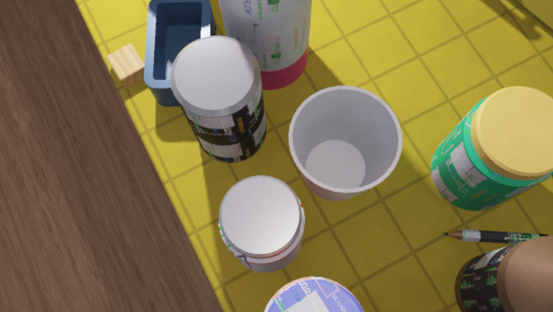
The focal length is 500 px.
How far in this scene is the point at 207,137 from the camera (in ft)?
1.34

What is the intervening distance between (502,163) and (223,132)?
0.20 meters

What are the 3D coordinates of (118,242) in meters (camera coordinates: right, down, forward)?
(-0.434, 0.239, 1.394)

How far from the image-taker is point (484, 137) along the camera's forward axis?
1.163ft

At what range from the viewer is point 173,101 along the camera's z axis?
0.48 m

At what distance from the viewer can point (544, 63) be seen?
0.50m

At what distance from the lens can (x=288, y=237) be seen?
346 millimetres

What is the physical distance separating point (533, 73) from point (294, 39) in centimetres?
25.2

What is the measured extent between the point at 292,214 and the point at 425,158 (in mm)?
181

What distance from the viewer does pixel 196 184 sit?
469 millimetres

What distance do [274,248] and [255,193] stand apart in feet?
0.14

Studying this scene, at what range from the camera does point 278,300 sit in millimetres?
300

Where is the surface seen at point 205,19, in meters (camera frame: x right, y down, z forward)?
(-0.066, -0.127, 0.473)

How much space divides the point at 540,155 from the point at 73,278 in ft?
4.25

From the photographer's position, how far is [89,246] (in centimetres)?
139.2

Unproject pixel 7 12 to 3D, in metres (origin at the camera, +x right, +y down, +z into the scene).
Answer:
(-0.851, -0.453, 1.622)

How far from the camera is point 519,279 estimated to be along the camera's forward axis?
32.5cm
